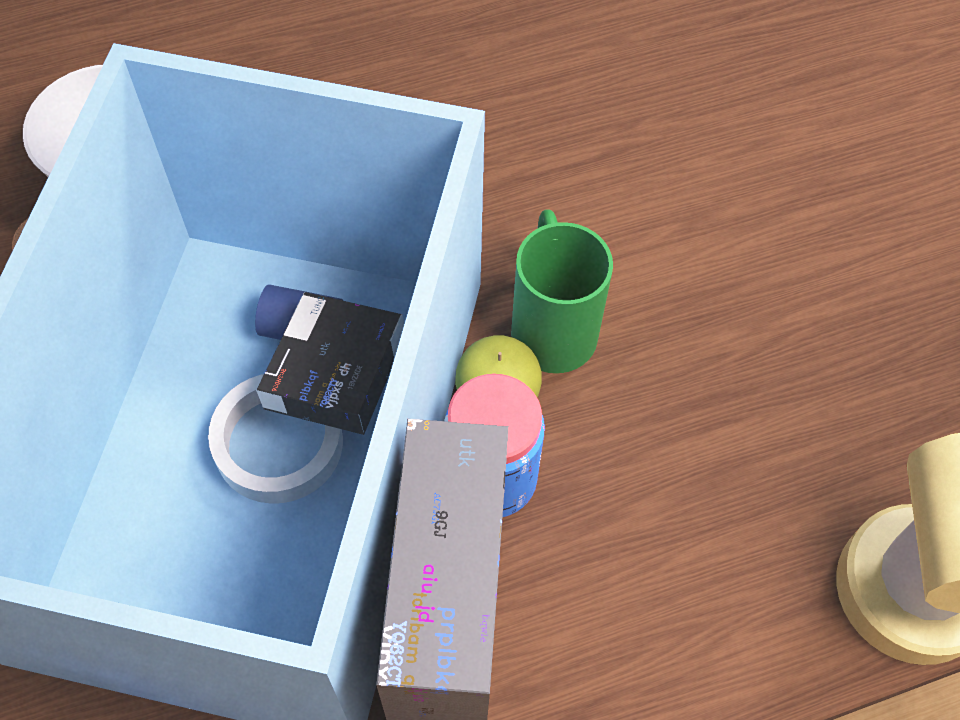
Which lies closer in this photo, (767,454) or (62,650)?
(62,650)

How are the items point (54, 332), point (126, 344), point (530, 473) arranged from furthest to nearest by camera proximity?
point (126, 344)
point (530, 473)
point (54, 332)

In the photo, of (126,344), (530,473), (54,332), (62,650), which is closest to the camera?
(62,650)

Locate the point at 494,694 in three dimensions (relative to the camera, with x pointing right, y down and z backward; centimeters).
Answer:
(1.0, 23.3, -82.2)

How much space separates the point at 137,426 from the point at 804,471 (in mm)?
514

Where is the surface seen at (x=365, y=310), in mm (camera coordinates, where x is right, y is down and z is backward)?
(-85, -37, -877)

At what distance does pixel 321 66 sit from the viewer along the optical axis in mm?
1086

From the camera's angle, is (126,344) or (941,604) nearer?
(941,604)

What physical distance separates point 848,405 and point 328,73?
545mm

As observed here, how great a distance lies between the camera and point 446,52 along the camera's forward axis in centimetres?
109.5

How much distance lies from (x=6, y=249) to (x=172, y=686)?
433 millimetres

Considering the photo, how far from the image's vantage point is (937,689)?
165.9cm

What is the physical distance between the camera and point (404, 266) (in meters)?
0.957

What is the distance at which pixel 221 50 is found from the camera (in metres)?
1.093

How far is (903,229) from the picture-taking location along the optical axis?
1009 millimetres

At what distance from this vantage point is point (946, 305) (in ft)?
3.197

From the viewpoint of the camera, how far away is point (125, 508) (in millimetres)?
880

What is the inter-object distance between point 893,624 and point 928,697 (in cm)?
95.3

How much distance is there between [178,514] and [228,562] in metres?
0.055

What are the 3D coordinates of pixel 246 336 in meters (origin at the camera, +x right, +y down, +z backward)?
(-0.188, -0.019, -0.949)

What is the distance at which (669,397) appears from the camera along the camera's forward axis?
93.2cm

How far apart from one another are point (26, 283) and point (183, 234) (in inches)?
10.14

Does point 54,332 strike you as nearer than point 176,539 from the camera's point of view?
Yes
